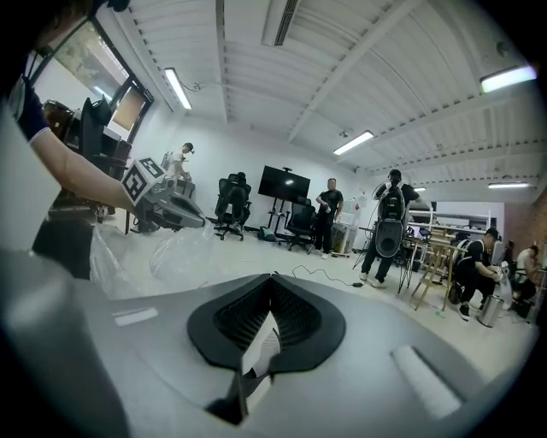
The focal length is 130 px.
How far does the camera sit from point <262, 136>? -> 3.25 meters
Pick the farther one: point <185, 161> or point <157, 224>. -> point <185, 161>
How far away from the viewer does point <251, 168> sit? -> 3.22 meters
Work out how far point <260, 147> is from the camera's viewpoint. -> 3.24 meters
